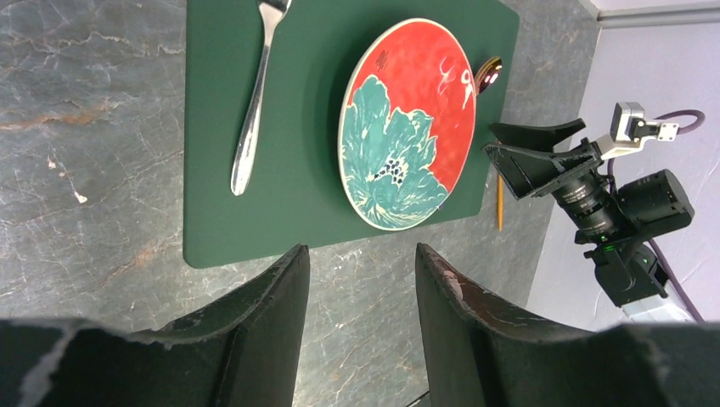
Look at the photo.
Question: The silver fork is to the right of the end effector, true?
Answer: No.

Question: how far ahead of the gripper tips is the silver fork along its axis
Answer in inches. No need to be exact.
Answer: 5in.

